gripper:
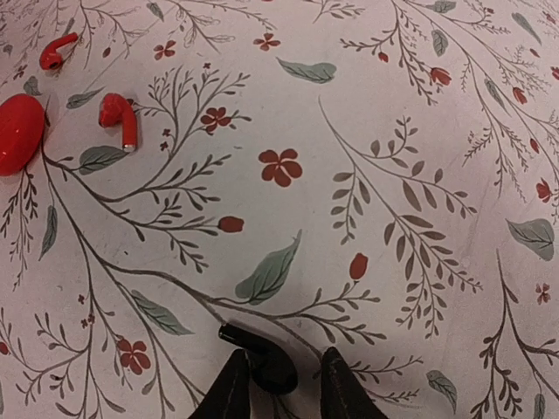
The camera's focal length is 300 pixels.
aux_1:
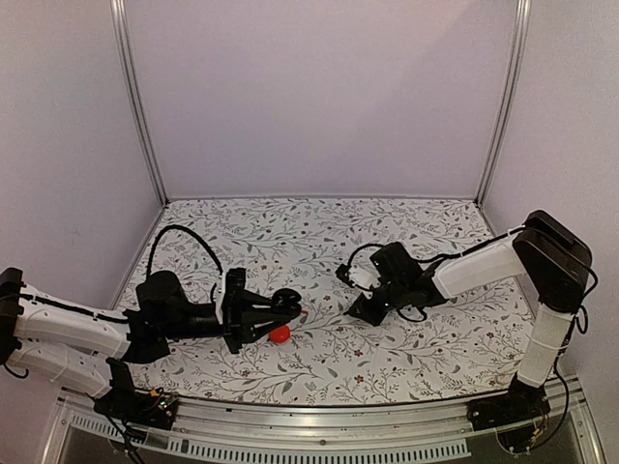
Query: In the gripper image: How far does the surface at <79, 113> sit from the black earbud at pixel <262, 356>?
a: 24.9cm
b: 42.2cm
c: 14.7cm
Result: c
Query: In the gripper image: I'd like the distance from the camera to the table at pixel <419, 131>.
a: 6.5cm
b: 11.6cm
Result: b
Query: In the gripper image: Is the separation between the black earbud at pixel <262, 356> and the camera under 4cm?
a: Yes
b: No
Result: b
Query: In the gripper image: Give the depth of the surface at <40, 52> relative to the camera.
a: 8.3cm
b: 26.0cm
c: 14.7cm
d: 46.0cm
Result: c
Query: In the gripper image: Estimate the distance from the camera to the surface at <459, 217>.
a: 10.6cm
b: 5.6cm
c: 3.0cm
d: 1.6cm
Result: a
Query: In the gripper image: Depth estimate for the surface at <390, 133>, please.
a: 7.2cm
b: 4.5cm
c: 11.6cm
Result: c
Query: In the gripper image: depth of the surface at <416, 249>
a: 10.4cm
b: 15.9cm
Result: a
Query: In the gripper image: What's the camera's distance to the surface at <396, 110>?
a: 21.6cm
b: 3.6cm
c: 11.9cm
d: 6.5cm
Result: c
